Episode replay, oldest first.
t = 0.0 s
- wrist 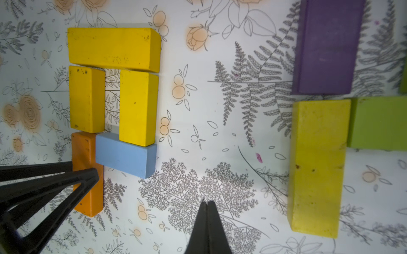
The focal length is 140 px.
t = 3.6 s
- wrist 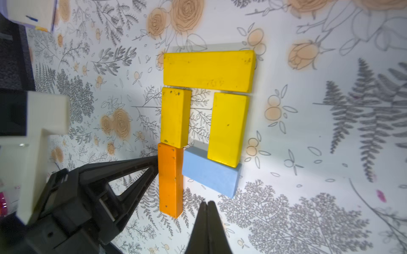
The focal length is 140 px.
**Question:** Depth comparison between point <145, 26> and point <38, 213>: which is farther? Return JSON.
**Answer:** {"result": "point <145, 26>"}

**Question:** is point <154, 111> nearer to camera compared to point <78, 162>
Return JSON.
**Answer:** {"result": true}

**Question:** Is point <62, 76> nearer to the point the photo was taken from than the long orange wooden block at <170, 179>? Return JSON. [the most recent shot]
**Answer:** {"result": false}

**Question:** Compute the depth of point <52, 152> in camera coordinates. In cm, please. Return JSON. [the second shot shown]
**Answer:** {"result_cm": 38.4}

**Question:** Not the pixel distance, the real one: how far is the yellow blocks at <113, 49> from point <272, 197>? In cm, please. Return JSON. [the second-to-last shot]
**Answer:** {"result_cm": 18.2}

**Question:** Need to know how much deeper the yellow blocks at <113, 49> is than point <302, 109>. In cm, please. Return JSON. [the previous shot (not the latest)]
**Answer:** {"result_cm": 3.1}

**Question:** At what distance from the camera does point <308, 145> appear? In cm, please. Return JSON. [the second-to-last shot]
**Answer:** {"result_cm": 9.6}

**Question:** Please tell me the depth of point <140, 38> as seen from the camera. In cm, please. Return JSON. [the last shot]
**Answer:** {"result_cm": 17.9}

